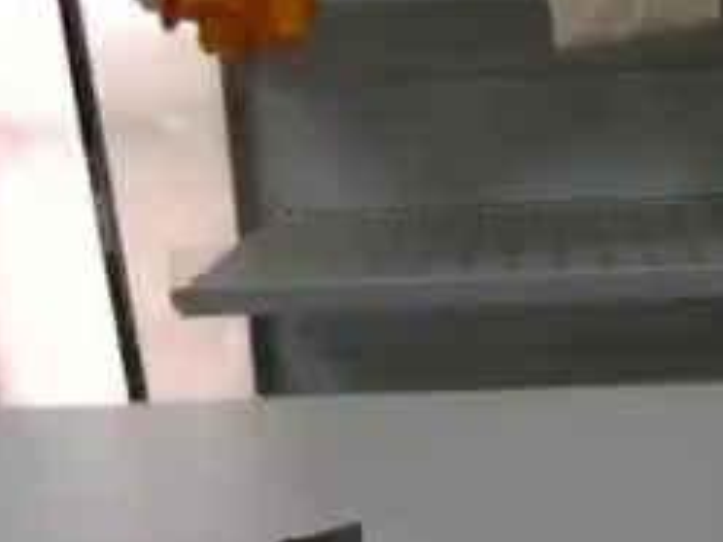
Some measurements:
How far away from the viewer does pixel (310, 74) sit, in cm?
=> Maybe 153.6 cm.
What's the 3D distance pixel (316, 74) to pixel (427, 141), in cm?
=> approx 19.5 cm
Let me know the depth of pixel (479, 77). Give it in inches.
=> Pixel (479, 77) sits about 58.3 in away.
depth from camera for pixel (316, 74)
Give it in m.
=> Maybe 1.534 m.
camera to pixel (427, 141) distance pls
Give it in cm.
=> Its depth is about 152.1 cm.
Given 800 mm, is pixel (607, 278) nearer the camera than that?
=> No
